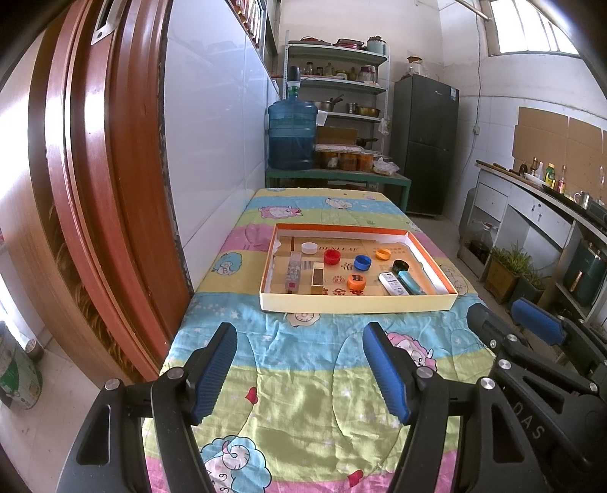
1. At what distance from the camera does the point at 264,357 appear?
A) 47.7 centimeters
B) 7.0 centimeters
C) 25.2 centimeters
D) 13.3 centimeters
C
2. What is the distance between the camera and the point at 271,74?
A) 176.6 centimeters
B) 103.1 centimeters
A
3. Quick one: depth of the point at 299,125?
A) 64.4 centimeters
B) 23.6 centimeters
C) 39.0 centimeters
D) 106.4 centimeters
D
4. So is the point at 262,177 further from the camera than 80 centimeters, would you say?
A) Yes
B) No
A
5. What is the Euclidean distance between the point at 264,357 and the point at 299,125?
A) 489.8 centimeters
B) 239.1 centimeters
C) 57.0 centimeters
D) 116.7 centimeters
D
6. Depth-wise, the point at 158,192 or the point at 396,124: which comes first?
A) the point at 158,192
B) the point at 396,124
A
